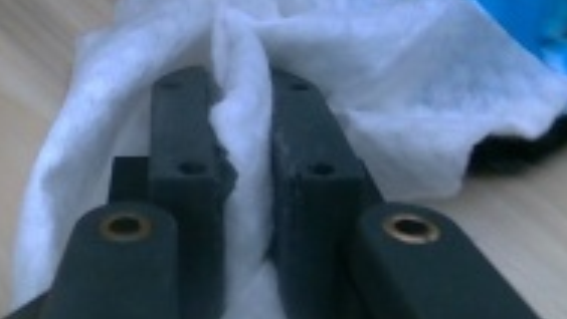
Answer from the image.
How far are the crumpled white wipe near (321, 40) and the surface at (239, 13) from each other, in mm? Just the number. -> 12
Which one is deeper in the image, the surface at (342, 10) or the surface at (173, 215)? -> surface at (342, 10)
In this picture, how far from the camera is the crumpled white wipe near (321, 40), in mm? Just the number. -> 94
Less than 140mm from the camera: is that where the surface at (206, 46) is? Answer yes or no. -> yes
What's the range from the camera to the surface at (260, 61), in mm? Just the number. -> 91
